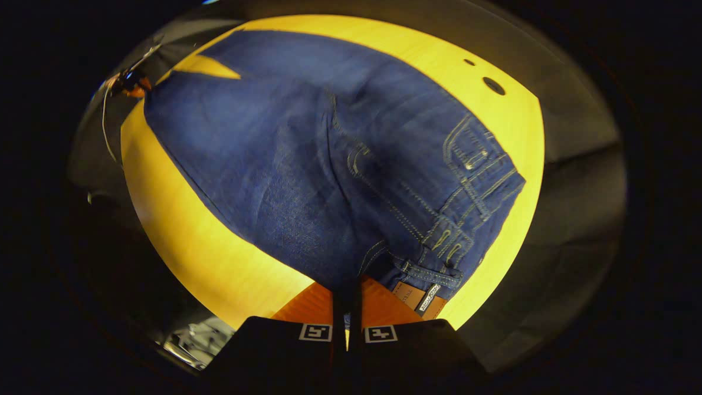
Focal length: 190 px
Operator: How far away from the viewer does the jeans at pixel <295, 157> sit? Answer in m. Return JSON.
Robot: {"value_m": 0.16}
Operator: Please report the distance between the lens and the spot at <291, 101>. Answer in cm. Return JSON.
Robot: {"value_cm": 17}
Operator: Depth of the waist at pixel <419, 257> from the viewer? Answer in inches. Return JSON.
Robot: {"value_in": 5}
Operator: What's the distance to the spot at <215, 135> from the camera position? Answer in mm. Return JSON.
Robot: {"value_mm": 180}
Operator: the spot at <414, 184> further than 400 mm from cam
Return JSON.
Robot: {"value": false}
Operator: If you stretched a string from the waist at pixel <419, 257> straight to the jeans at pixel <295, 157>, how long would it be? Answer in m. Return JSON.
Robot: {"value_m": 0.15}
